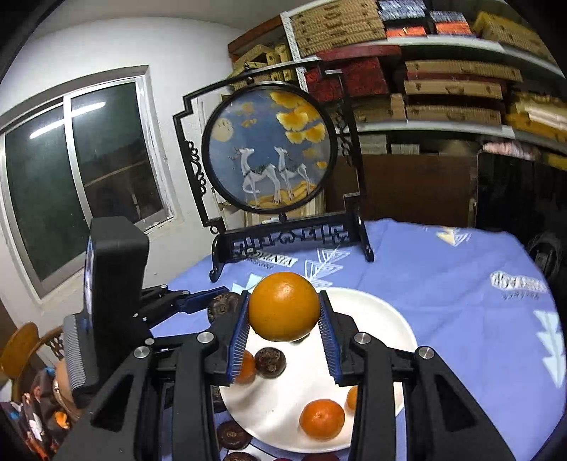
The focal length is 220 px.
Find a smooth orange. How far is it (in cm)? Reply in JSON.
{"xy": [284, 301], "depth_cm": 9.7}
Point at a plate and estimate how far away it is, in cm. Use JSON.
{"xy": [266, 407], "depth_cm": 20.7}
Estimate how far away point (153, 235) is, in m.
1.191
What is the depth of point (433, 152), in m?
0.858
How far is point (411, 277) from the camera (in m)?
0.366
